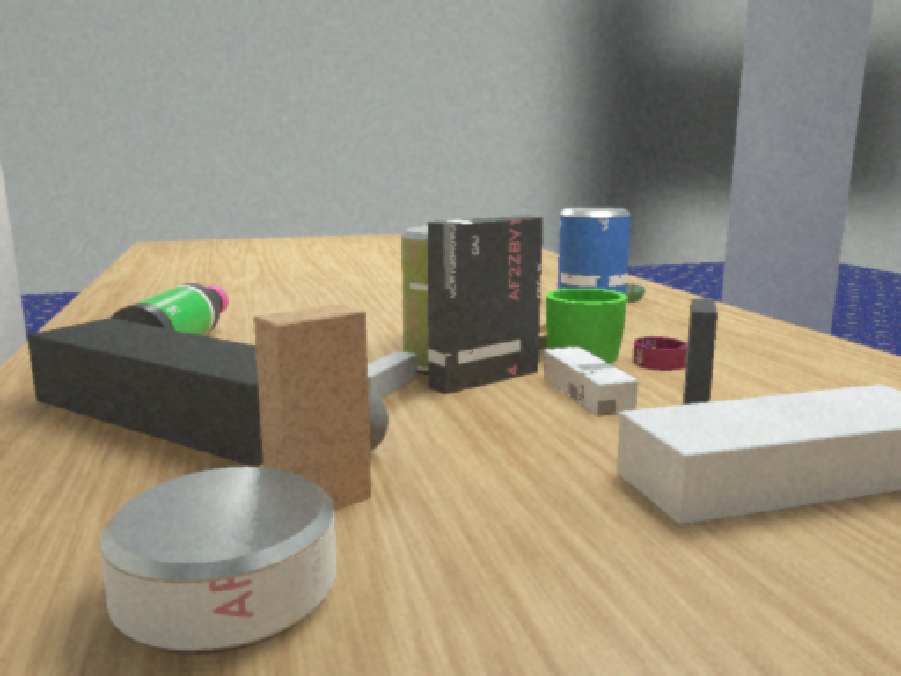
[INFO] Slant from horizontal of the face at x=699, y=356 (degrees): 90 degrees
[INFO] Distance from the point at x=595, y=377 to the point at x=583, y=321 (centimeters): 10.3 centimeters
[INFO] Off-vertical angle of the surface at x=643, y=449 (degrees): 0 degrees
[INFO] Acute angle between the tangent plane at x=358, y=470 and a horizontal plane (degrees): 90 degrees
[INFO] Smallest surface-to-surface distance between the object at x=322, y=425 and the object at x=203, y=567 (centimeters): 0.9 centimeters
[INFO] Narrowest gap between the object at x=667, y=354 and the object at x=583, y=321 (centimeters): 0.9 centimeters
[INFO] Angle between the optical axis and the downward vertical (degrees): 76 degrees
